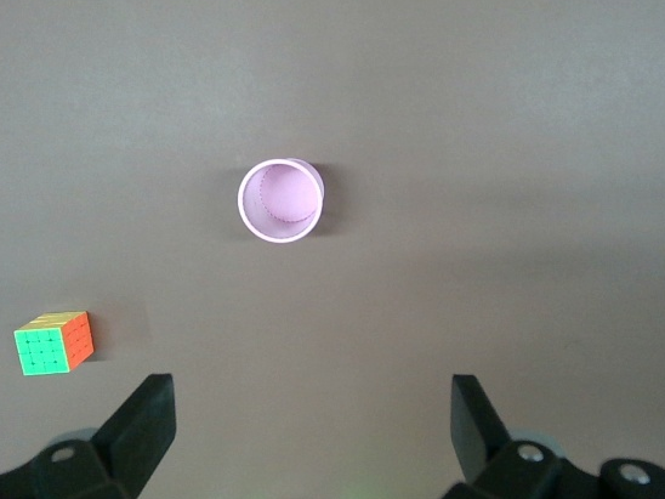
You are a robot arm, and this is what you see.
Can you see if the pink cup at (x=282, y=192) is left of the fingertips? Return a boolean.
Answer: true
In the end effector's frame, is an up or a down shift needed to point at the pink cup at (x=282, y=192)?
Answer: up
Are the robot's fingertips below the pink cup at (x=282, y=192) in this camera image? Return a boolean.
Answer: true
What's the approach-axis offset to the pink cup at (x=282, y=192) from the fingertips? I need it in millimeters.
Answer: 430
